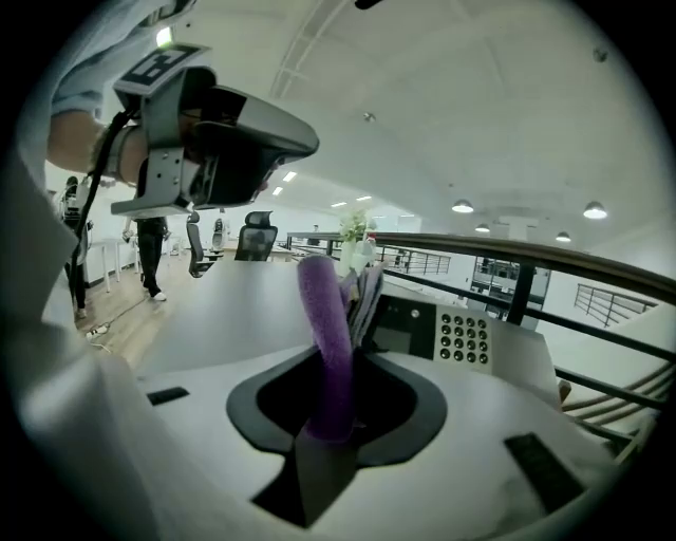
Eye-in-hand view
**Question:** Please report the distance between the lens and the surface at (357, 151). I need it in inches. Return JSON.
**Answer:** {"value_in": 115.1}

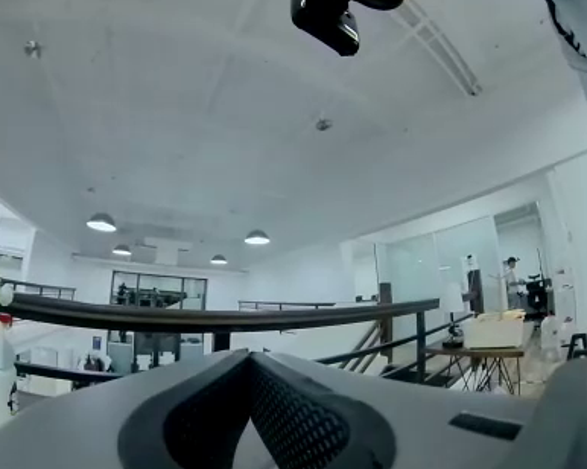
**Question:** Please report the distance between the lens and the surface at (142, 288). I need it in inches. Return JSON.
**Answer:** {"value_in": 229.6}

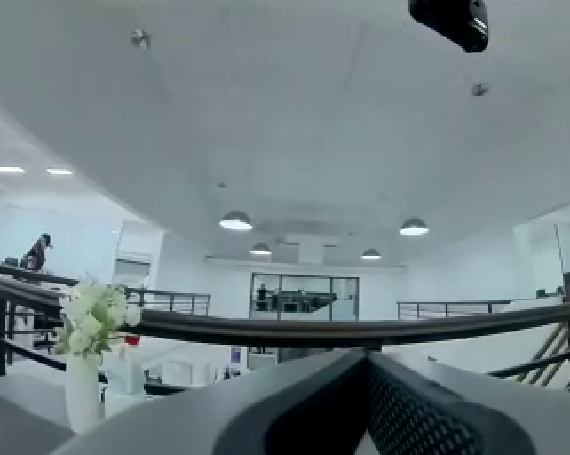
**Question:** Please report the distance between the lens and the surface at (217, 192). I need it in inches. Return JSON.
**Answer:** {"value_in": 238.6}

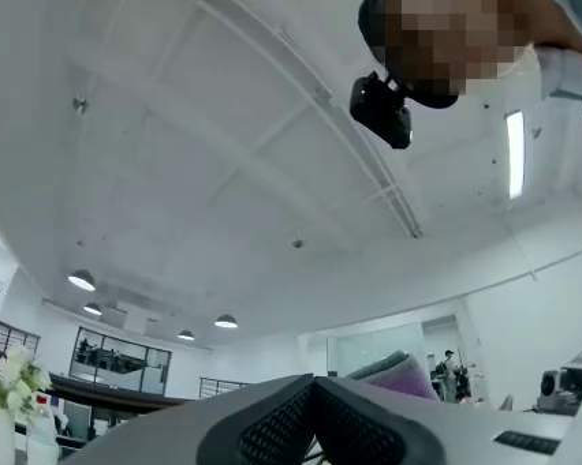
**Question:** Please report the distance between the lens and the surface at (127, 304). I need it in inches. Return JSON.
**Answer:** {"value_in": 187.4}

